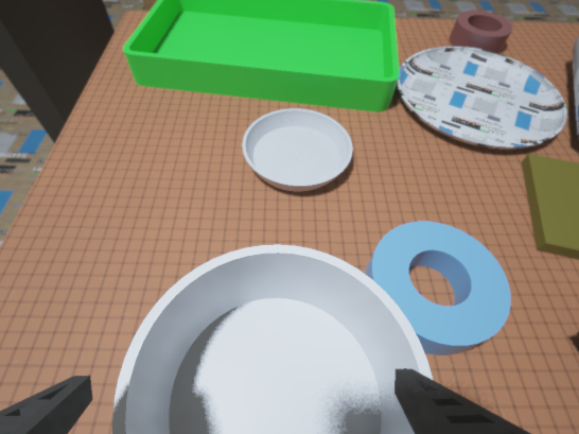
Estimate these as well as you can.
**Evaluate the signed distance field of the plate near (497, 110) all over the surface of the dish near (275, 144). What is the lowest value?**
about 6.4 cm

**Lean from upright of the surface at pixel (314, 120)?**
about 24 deg

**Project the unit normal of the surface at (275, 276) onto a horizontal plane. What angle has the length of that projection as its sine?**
about 87 deg

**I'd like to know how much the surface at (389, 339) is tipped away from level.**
about 88 deg

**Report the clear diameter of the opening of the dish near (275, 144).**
about 7.2 cm

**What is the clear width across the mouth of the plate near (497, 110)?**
about 13.1 cm

